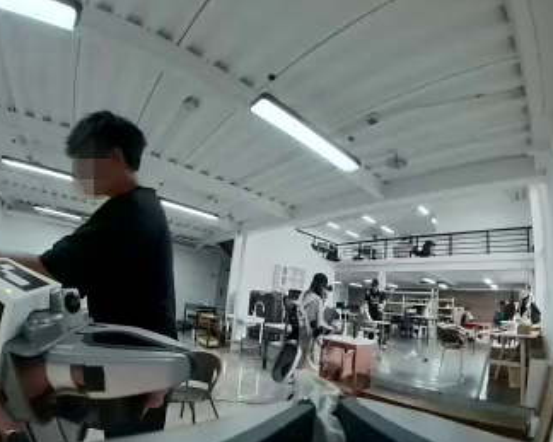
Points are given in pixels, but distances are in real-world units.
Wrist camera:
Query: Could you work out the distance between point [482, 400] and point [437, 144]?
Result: Approximately 2.71 m.
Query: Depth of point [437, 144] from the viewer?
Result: Somewhere near 2.30 m.
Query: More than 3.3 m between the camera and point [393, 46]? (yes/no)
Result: no
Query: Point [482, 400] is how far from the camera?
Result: 1.67 m, roughly.
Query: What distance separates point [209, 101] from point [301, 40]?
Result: Roughly 1.08 m.
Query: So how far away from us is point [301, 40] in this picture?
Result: It's roughly 1.65 m from the lens.
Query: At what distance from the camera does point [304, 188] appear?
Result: 3.94 m from the camera.
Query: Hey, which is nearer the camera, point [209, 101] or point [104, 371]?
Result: Point [104, 371] is in front.
